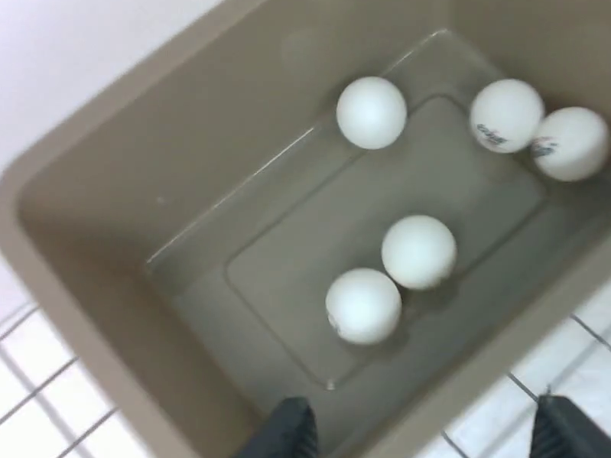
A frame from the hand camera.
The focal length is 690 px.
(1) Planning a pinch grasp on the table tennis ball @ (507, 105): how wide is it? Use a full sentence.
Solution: In reality, the table tennis ball @ (507, 105) is 1.5 inches wide.
